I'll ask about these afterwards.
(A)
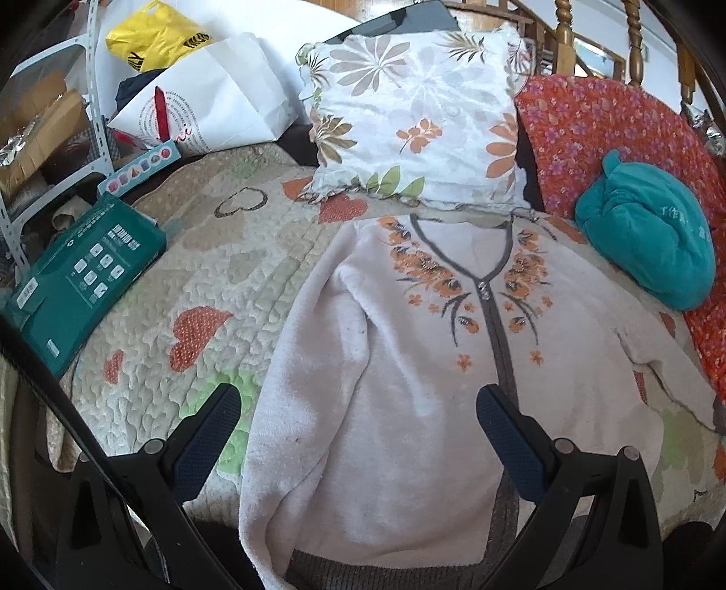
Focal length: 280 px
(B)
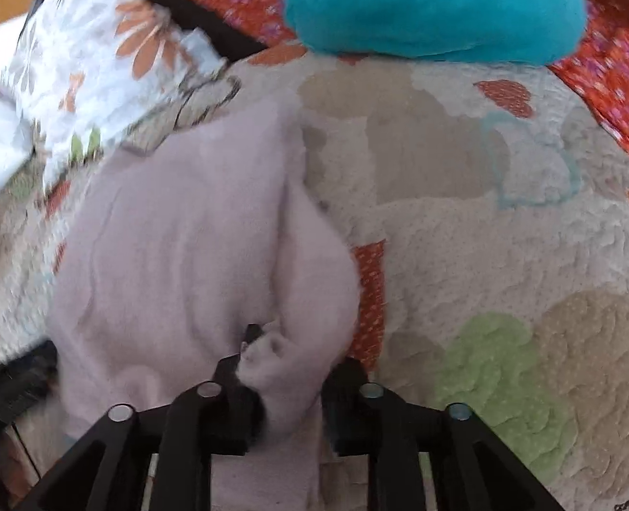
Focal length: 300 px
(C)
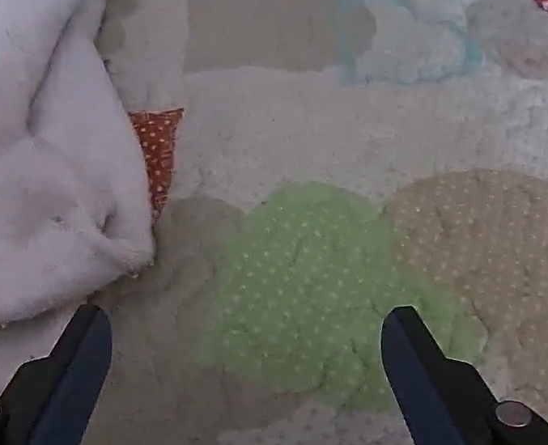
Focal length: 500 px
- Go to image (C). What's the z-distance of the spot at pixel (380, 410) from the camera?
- ~137 mm
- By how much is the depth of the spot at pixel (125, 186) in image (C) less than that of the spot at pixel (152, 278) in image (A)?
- 169 mm
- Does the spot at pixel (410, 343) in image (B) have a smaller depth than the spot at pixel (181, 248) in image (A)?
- Yes
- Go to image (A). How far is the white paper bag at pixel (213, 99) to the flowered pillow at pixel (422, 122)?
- ~461 mm
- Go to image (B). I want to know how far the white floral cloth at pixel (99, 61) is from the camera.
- ~276 mm
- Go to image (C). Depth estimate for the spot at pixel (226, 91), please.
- ~228 mm
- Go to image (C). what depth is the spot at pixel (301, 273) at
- ~167 mm
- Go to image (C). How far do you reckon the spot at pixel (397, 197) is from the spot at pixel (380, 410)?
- ~84 mm
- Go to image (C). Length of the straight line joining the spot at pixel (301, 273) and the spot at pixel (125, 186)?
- ~66 mm
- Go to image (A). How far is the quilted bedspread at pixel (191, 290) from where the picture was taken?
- ~326 mm
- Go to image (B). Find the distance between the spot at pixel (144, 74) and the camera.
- ~313 mm
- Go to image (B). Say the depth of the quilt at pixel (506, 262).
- ~138 mm
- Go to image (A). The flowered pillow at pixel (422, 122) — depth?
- ~402 mm
